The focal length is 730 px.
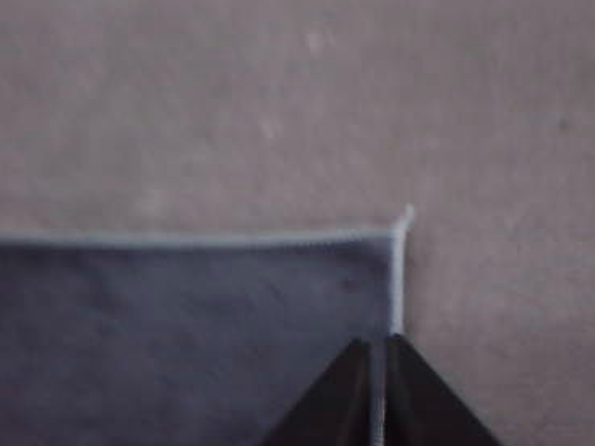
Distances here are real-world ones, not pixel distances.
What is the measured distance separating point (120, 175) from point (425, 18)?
0.783 ft

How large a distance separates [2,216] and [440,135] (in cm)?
28.2

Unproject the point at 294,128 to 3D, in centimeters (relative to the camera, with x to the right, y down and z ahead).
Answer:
(-0.2, -6.2, 48.0)

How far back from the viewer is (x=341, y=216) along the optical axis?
426 mm

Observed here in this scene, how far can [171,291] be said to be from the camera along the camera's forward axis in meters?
0.422

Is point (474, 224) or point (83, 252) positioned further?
point (83, 252)

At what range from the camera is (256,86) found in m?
0.513

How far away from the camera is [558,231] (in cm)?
38.6

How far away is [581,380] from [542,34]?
252 millimetres

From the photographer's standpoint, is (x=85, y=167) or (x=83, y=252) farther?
(x=85, y=167)

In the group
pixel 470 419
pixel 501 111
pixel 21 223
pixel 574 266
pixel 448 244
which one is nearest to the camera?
pixel 470 419

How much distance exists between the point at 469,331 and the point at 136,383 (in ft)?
0.561

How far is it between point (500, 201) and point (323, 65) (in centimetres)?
17.4

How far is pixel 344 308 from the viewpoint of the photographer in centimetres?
38.8

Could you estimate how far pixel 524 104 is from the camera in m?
0.446

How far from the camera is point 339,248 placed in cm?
41.2

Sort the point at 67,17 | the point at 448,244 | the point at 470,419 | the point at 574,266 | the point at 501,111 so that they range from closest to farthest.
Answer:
the point at 470,419 < the point at 574,266 < the point at 448,244 < the point at 501,111 < the point at 67,17

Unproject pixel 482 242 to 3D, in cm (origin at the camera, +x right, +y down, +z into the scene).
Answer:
(10.1, 1.1, 39.3)

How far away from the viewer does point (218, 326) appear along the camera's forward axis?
400 mm

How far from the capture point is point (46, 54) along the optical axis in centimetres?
59.3

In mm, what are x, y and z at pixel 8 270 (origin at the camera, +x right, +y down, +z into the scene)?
(-170, 27, 459)

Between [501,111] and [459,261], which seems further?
[501,111]

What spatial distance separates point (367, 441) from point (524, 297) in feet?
0.926
